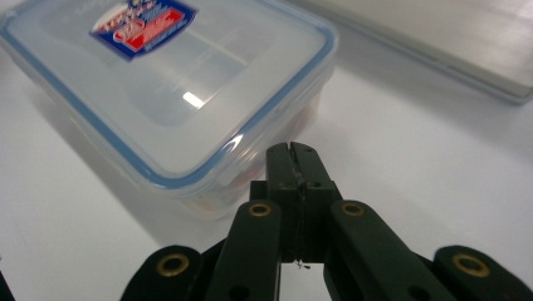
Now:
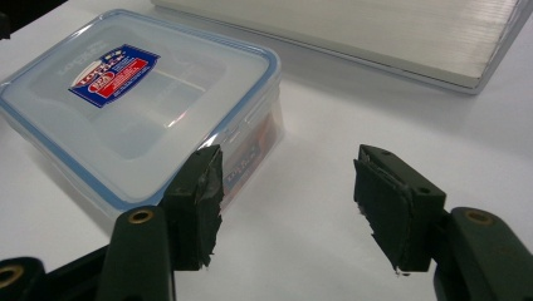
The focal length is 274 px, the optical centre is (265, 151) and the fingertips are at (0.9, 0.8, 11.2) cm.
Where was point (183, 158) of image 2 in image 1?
[224, 136]
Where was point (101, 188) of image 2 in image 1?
[131, 156]
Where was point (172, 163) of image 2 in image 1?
[213, 140]
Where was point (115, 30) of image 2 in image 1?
out of view
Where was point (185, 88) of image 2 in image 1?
[223, 57]
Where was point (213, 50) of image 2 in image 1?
[259, 15]
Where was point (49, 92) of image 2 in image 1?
[65, 33]
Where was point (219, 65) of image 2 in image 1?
[266, 34]
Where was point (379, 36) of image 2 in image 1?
[429, 26]
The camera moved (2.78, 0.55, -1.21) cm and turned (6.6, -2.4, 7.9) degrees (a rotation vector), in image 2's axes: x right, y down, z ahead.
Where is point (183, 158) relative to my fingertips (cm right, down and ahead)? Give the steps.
In image 1: (224, 136)
Lens distortion: small
With the camera's turn undone = (224, 136) rotated by (-6.6, 2.4, -7.9) degrees = (236, 172)
Shift in x = 236 - 183 = 53 px
Pixels from centre = 236 - 265 = -29 px
Depth = (focal length × move right - pixels from centre × move ahead) / shift = (274 × 2.78 - (-29) × (-1.21)) / 53 = (761.72 - 35.09) / 53 = 726.63 / 53 = 13.7 cm
Right of the camera = (x - centre x) × depth / focal length = (183 - 265) × 13.7 / 274 = -4.1 cm
Down from the camera = (y - centre y) × depth / focal length = (158 - 151) × 13.7 / 274 = 0.3 cm
From the fingertips = (right, down, depth) - fingertips = (-4.1, 0.3, 13.7) - (0.9, 0.8, 11.2) = (-5.0, -0.5, 2.5) cm
Between the fingers? no
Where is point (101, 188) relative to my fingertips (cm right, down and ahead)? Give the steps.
In image 1: (131, 156)
Lens distortion: small
With the camera's turn undone = (131, 156) rotated by (-6.6, 2.4, -7.9) degrees = (147, 205)
Shift in x = 147 - 101 = 46 px
Pixels from centre = 147 - 265 = -118 px
Depth = (focal length × move right - pixels from centre × move ahead) / shift = (274 × 2.78 - (-118) × (-1.21)) / 46 = (761.72 - 142.78) / 46 = 618.94 / 46 = 13.5 cm
Right of the camera = (x - centre x) × depth / focal length = (101 - 265) × 13.5 / 274 = -8.1 cm
Down from the camera = (y - centre y) × depth / focal length = (188 - 151) × 13.5 / 274 = 1.8 cm
From the fingertips = (right, down, depth) - fingertips = (-8.1, 1.8, 13.5) - (0.9, 0.8, 11.2) = (-9.0, 1.0, 2.3) cm
Between the fingers? no
